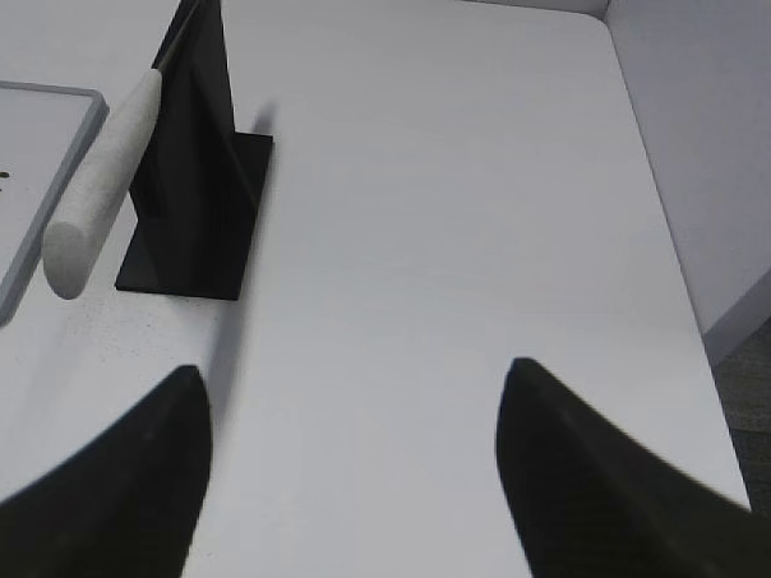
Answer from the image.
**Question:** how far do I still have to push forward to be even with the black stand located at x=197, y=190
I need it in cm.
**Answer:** It's 27.3 centimetres.

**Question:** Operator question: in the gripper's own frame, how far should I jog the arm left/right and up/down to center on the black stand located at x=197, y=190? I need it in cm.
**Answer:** It's 9.3 centimetres left and 3.4 centimetres down in the gripper's frame.

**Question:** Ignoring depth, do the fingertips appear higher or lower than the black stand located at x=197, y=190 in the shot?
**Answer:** The fingertips are lower in the shot.

